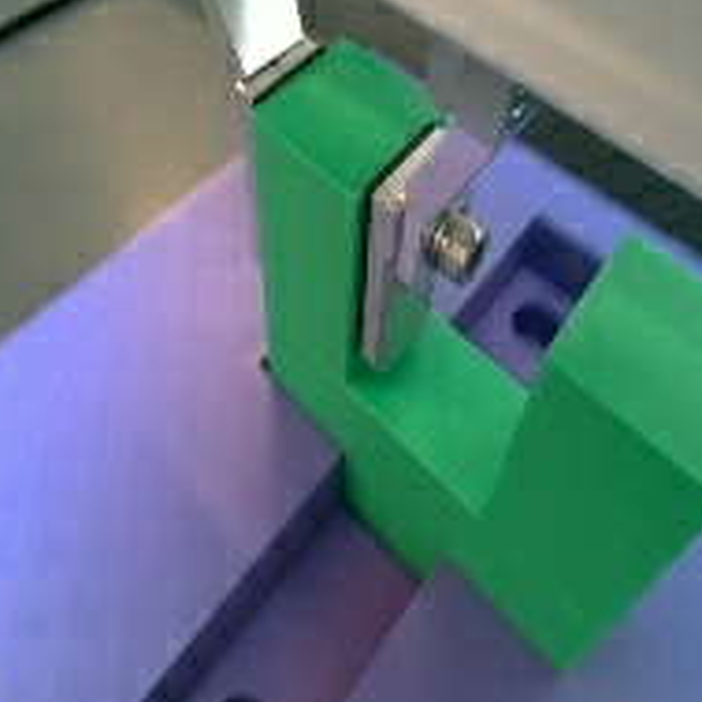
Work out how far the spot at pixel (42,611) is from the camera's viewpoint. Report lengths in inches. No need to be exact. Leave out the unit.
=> 5
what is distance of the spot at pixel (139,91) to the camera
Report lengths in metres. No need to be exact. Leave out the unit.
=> 0.34
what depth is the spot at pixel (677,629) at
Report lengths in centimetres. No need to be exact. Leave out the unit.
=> 14
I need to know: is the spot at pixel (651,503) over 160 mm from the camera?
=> No
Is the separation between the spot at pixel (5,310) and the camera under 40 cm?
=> Yes
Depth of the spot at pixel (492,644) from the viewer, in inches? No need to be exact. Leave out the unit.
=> 5
